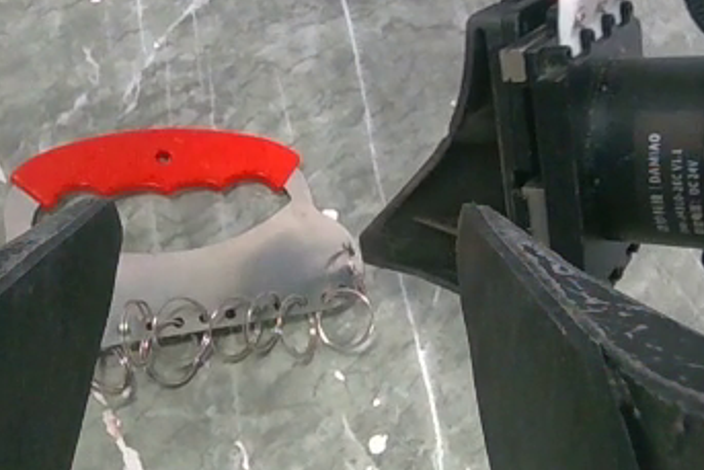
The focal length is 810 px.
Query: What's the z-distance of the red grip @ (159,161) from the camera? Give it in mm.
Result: 334 mm.
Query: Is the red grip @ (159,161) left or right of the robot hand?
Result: Left.
